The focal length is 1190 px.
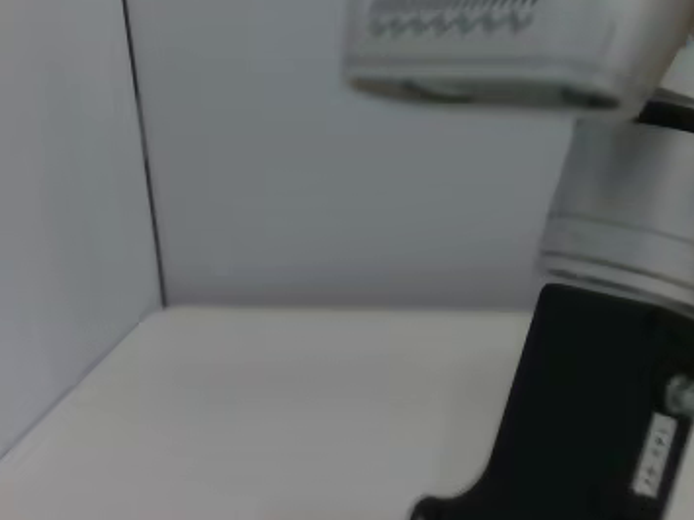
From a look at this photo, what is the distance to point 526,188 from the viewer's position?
0.777 meters

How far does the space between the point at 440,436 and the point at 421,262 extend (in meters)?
0.179

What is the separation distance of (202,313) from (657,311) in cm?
54.1

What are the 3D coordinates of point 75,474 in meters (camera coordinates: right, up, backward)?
(-0.144, -0.114, -0.627)

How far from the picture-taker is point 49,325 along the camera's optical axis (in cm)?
68.5

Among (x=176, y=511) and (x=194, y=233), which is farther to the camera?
(x=194, y=233)

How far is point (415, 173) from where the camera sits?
77.8 cm

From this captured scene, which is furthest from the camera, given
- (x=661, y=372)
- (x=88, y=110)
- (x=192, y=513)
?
(x=88, y=110)

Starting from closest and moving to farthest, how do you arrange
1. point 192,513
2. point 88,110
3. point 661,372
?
point 661,372
point 192,513
point 88,110

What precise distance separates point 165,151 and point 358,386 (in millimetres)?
208

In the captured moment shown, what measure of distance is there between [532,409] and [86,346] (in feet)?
1.506

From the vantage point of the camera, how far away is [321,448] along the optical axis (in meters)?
0.641

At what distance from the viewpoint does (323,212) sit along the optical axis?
79.1cm

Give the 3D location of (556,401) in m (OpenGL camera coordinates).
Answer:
(0.055, -0.037, -0.322)

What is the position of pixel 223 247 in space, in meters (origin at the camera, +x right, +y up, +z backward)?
(-0.084, 0.009, -0.805)

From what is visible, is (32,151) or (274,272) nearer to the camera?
(32,151)

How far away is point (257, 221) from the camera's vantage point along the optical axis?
2.613 ft

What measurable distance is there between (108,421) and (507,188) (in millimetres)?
294

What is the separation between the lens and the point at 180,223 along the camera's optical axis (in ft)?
2.623

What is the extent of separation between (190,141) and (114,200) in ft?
0.219

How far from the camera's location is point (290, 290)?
0.817m

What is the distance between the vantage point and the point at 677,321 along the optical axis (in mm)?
312

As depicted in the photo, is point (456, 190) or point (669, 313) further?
point (456, 190)
